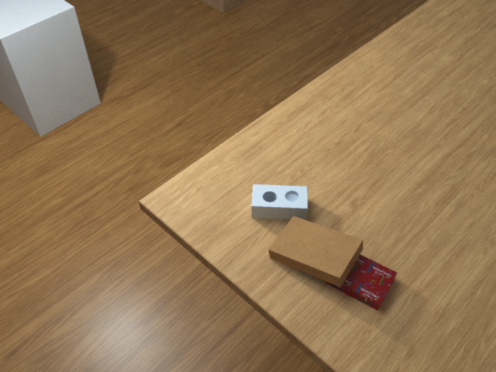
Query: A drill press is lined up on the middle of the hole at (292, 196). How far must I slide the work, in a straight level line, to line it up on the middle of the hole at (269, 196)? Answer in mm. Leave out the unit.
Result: 45
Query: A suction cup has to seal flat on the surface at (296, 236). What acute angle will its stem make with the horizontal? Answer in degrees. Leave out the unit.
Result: 79
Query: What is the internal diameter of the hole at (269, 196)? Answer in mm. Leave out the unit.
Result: 29
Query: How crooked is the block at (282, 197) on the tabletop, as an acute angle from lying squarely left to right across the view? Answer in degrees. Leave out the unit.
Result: 3
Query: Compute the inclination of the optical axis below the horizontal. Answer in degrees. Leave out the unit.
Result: 49
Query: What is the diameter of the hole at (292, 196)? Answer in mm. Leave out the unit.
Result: 29
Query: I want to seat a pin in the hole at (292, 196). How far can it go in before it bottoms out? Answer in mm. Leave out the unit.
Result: 10
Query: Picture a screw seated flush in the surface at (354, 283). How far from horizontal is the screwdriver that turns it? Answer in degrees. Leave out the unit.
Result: 90
